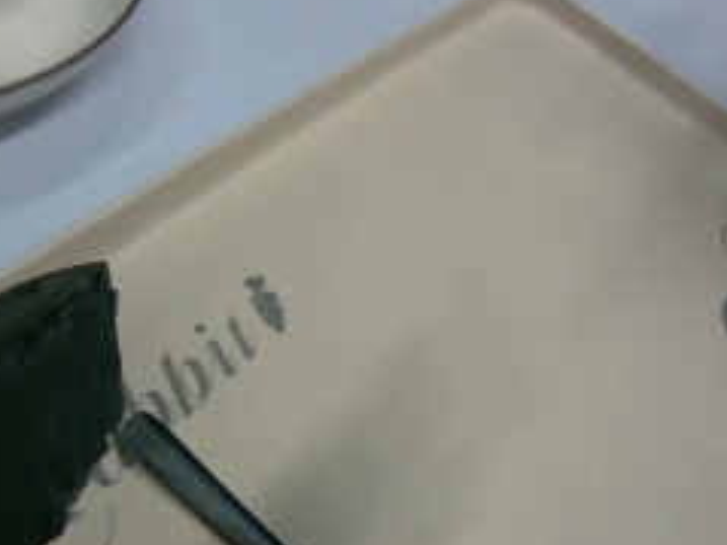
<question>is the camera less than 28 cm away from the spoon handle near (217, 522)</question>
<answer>yes</answer>
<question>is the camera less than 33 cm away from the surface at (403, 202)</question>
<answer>yes</answer>
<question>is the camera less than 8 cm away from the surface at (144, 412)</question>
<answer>no</answer>
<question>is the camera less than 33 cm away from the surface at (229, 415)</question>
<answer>yes</answer>
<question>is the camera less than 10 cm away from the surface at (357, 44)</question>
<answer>no</answer>
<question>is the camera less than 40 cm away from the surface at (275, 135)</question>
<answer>yes</answer>
